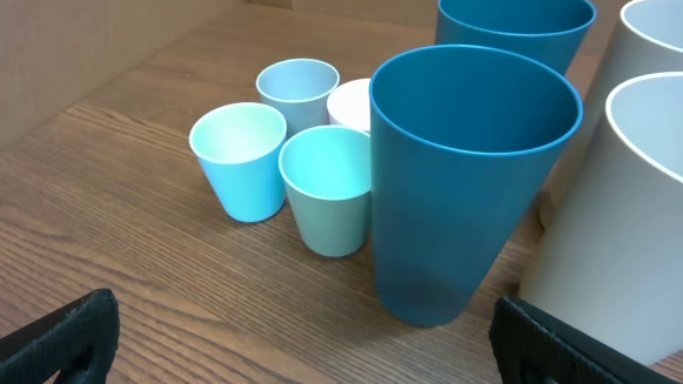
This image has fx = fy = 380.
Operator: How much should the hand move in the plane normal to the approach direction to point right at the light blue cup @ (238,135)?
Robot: Left by 6.2cm, down by 4.6cm
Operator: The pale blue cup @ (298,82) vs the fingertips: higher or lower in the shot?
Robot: Higher
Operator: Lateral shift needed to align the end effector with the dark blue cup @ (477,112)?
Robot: Right by 9.7cm
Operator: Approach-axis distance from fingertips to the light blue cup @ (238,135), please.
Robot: About 24.7cm
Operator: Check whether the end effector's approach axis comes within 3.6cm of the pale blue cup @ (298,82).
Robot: Yes
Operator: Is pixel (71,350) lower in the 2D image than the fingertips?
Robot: Yes
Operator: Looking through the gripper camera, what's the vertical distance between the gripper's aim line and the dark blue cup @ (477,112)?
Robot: Up by 0.8cm
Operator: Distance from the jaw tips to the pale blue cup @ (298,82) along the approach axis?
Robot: About 31.8cm
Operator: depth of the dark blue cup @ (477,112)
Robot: About 21.8cm
